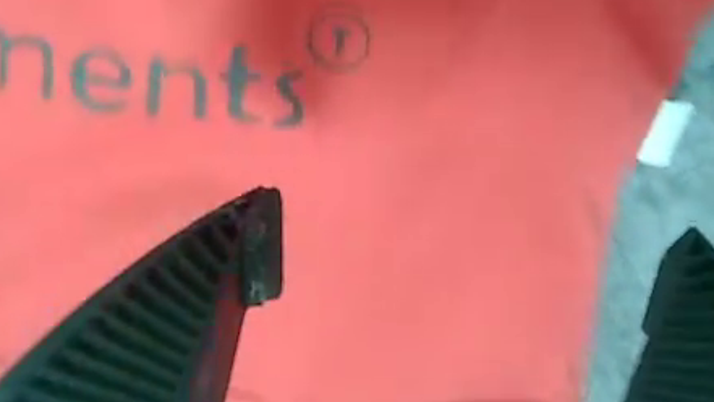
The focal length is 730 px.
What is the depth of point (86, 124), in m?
0.17
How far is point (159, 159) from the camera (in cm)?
17.2
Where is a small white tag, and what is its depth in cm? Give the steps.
Location: (664, 133)
Opposite edges: (649, 166), (679, 101)
Apparent span = √((679 - 649)² + (166 - 101)²) = 72 px
True span ≈ 1.6 cm
Depth = focal length × true span / apparent span = 730 × 1.6 / 72 = 16.2 cm
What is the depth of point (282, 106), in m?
0.17
